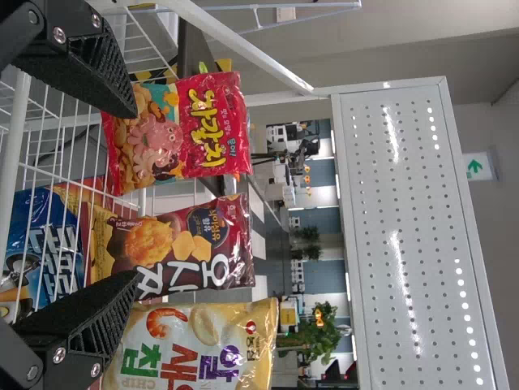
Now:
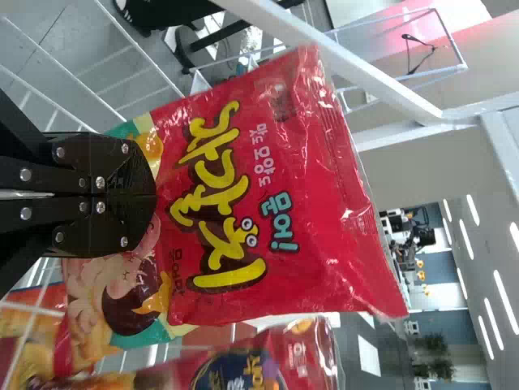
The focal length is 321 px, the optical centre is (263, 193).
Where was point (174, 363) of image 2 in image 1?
[176, 212]
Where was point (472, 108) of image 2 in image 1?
[327, 89]
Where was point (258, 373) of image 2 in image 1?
[215, 216]
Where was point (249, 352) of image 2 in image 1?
[209, 208]
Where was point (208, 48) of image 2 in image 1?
out of view
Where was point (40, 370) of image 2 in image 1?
[108, 216]
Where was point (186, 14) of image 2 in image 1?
out of view
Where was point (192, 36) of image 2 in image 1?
out of view
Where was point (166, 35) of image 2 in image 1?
out of view
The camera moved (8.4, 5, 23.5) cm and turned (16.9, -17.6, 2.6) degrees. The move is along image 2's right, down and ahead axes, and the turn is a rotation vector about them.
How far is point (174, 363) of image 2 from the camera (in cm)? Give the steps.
In image 1: (176, 212)
Lens distortion: small
With the camera's turn undone = (176, 212) rotated by (-16.9, 17.6, -2.6) degrees = (278, 312)
Parallax in x = 278 - 174 = 104 px
Pixels from centre = 278 - 263 = 15 px
Depth = (focal length * move right - pixels from centre * move ahead) / parallax = (321 * 8.4 - 15 * 23.5) / 104 = (2696.4 - 352.5) / 104 = 2343.9 / 104 = 22.5 cm
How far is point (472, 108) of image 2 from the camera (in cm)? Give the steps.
In image 1: (327, 89)
Lens distortion: small
With the camera's turn undone = (327, 89) rotated by (-16.9, 17.6, -2.6) degrees = (431, 177)
Parallax in y = 177 - 108 = 69 px
Pixels from centre = 177 - 193 = -16 px
Depth = (focal length * move down - pixels from centre * move ahead) / parallax = (321 * 5 - (-16) * 23.5) / 69 = (1605 - (-376)) / 69 = 1981 / 69 = 28.7 cm
